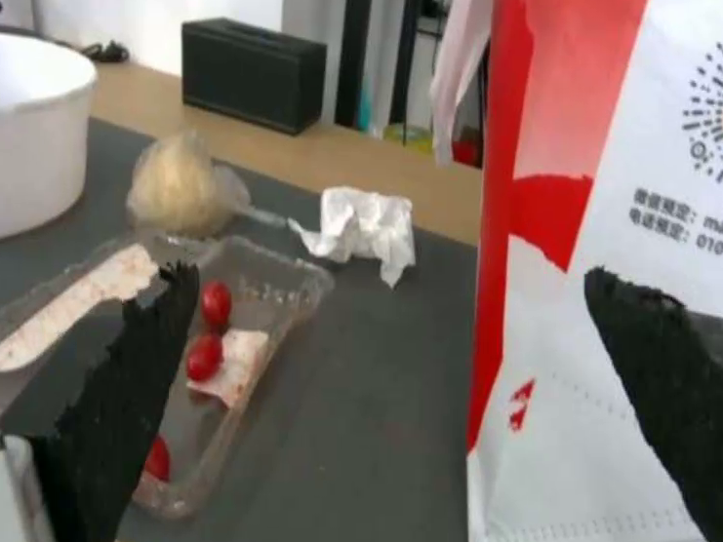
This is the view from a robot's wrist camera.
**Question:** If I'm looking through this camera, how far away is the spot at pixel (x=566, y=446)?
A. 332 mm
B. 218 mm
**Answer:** B

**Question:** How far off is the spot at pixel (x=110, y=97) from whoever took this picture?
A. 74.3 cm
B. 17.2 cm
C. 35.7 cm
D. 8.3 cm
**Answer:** A

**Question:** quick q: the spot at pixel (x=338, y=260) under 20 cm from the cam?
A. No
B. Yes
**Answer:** A

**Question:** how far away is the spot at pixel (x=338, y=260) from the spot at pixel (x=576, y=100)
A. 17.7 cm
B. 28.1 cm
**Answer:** B

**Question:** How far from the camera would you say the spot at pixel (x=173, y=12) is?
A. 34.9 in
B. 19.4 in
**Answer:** A

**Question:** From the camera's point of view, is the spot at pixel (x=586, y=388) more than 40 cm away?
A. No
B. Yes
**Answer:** A

